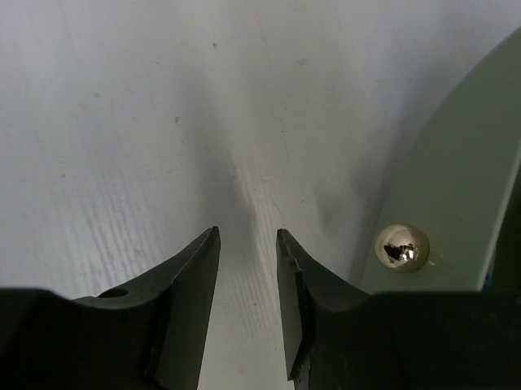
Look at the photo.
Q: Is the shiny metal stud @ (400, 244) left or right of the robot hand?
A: Right
